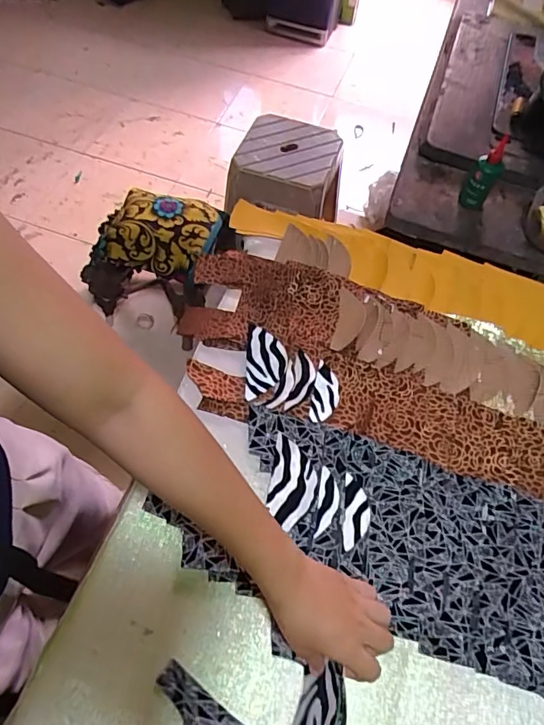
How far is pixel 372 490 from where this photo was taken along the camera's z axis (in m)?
0.530

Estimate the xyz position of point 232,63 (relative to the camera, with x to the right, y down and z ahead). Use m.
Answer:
(-0.199, -1.496, 2.383)

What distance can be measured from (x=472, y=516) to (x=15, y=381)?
0.467 metres

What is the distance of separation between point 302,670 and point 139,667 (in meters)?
0.153

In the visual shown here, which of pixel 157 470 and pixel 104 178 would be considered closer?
pixel 157 470

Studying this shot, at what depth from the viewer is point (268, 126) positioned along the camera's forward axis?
1445 mm

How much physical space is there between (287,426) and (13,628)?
391 mm

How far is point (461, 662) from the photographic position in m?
0.461

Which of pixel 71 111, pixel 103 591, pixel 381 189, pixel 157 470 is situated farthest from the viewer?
pixel 71 111

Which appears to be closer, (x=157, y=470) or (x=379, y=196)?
(x=157, y=470)

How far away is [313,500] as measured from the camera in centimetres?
51.9

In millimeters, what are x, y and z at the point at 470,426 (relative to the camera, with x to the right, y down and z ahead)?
(242, 77, 583)

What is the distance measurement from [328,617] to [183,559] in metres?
0.170

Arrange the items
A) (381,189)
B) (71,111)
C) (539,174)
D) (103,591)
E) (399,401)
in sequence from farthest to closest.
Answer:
(71,111)
(381,189)
(539,174)
(399,401)
(103,591)

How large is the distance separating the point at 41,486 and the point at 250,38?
2564 millimetres

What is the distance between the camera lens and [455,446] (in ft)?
1.874

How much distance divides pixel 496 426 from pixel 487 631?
22.6 cm

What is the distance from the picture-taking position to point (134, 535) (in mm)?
494

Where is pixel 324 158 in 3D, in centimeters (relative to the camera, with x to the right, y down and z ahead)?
(15.3, -59.6, 139.8)

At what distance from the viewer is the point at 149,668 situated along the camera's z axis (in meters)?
0.440

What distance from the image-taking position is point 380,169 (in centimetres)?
202.3

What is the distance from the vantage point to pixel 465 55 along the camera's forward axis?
1.015 m

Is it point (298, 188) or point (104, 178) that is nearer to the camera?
point (298, 188)
